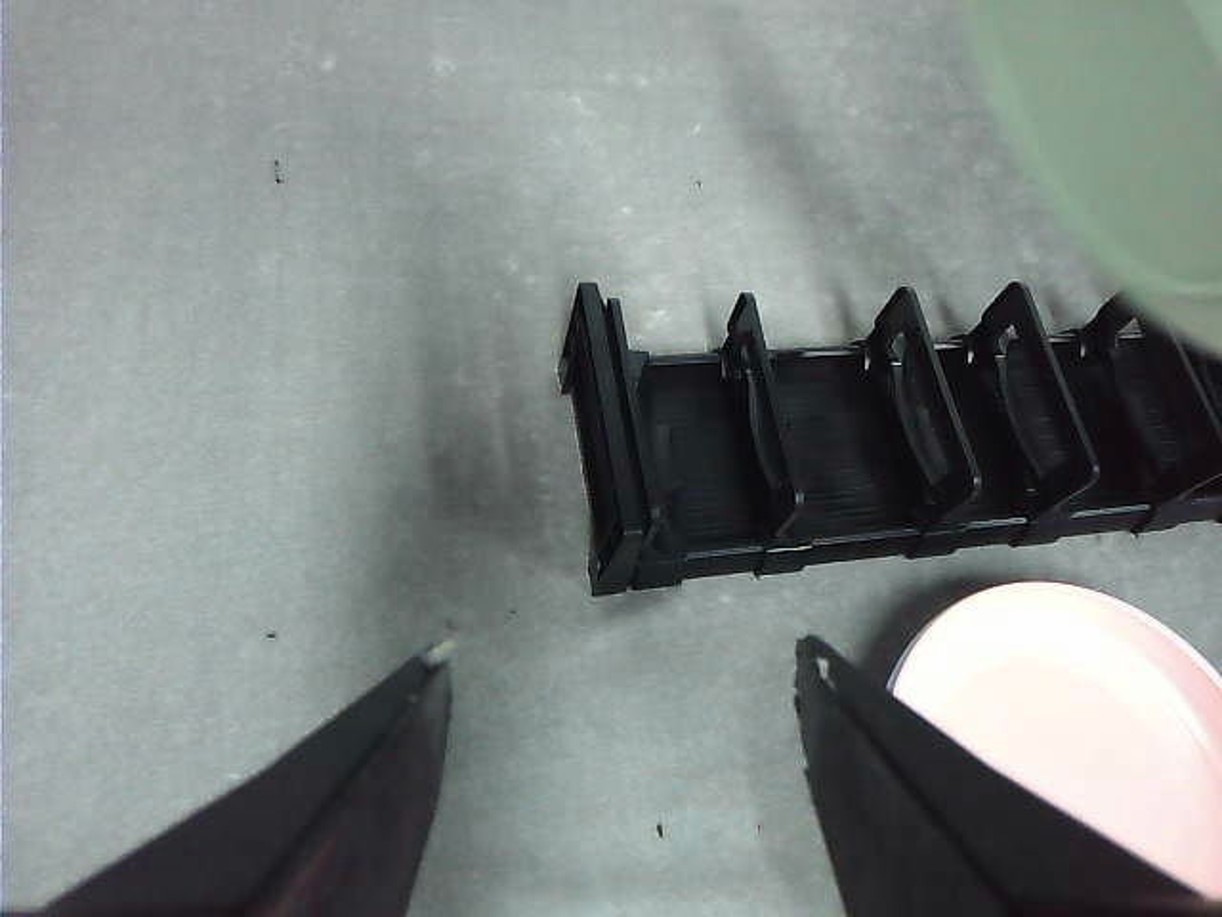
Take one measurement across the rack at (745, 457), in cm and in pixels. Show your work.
Physical size ≈ 12.5 cm
Edge pixels: (890, 298), (890, 554)
Apparent size = 554 − 298 = 256 px
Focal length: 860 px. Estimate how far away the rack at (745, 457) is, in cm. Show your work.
Depth = focal length × physical size ÷ apparent size = 860 × 12.5 ÷ 256 = 42.0 cm
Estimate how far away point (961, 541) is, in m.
0.43
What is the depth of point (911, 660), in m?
0.39
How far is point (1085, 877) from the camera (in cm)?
6.9
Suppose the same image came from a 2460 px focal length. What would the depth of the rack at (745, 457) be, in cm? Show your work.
Depth = focal length × physical size ÷ apparent size = 2460 × 12.5 ÷ 256 = 120.1 cm
